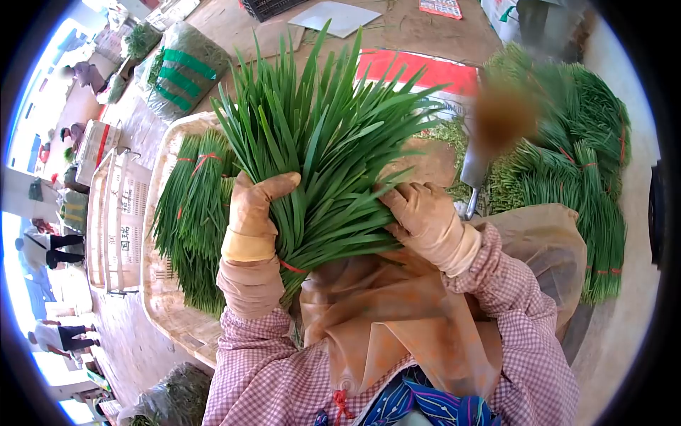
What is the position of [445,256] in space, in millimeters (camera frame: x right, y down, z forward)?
(136, 50, 237)

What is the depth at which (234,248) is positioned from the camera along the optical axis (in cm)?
22.1

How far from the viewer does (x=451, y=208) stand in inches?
9.50

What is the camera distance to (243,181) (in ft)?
0.760

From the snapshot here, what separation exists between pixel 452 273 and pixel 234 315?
0.984 ft

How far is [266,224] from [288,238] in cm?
4.1

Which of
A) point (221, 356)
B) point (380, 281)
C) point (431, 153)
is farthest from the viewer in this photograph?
point (431, 153)

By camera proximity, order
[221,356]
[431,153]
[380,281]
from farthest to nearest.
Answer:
[431,153] → [380,281] → [221,356]

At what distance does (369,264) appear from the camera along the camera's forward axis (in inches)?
13.86

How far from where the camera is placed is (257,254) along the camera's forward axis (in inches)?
9.49

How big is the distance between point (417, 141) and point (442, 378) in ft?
2.357

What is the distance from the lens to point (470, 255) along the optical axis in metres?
0.224

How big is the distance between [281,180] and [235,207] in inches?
2.34

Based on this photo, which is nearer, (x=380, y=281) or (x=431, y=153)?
(x=380, y=281)

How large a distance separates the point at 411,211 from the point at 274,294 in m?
0.200

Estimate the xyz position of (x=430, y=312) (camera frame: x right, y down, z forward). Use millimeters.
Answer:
(143, 143, 277)

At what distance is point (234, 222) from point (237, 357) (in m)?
0.191

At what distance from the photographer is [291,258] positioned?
0.285m

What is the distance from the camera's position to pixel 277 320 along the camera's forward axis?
285 millimetres

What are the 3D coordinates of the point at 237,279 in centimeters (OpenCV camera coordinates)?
(-11.1, 7.3, 22.5)

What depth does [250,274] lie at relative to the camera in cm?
23.3
